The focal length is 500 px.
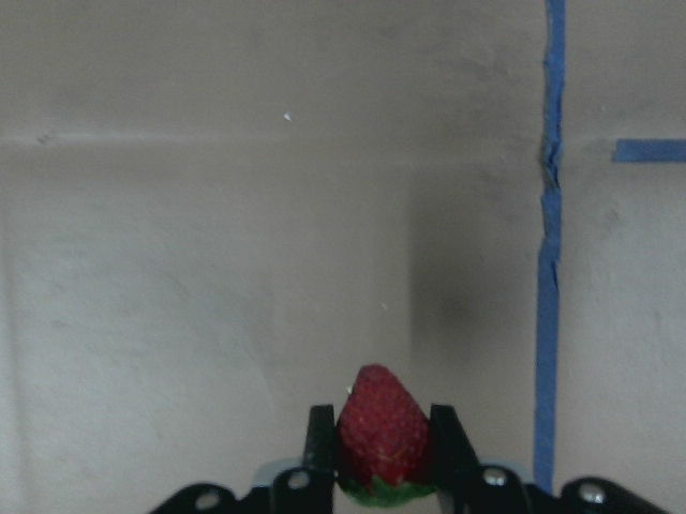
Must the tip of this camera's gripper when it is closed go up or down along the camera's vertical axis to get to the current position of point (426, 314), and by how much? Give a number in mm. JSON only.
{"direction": "up", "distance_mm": 32}

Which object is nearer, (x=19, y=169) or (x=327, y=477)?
(x=327, y=477)

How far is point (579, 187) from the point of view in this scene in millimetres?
217

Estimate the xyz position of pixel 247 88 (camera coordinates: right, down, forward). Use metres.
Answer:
(-0.041, -0.070, 0.206)

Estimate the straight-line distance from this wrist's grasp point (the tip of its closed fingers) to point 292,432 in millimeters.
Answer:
73

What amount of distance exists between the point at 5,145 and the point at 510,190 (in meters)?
0.212

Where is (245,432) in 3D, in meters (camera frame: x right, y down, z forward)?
(-0.044, 0.077, 0.220)

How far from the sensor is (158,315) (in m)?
0.213

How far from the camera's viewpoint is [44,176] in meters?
0.206

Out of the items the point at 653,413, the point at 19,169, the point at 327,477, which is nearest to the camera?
the point at 327,477

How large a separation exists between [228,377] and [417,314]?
87 mm

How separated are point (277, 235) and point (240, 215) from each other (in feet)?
0.057

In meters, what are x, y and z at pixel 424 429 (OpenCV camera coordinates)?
(0.022, 0.047, 0.136)

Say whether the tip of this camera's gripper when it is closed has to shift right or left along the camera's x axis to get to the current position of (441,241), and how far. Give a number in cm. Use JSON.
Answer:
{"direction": "right", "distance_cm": 3.0}

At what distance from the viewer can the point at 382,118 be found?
210 mm

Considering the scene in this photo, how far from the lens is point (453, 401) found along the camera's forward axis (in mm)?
224

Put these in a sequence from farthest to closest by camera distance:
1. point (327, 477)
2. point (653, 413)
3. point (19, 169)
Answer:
point (653, 413)
point (19, 169)
point (327, 477)

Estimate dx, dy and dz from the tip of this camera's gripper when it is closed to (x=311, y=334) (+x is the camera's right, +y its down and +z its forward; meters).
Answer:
(-0.027, -0.024, 0.057)

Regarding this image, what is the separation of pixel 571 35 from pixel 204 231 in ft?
0.578

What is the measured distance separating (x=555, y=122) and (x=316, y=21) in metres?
0.109

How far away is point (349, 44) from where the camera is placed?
0.676 feet

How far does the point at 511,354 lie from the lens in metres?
0.223

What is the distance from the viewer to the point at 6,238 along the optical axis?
207 mm

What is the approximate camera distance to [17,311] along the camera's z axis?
210mm

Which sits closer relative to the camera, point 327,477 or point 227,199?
point 327,477

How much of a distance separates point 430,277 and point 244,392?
95 millimetres

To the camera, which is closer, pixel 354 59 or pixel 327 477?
pixel 327 477
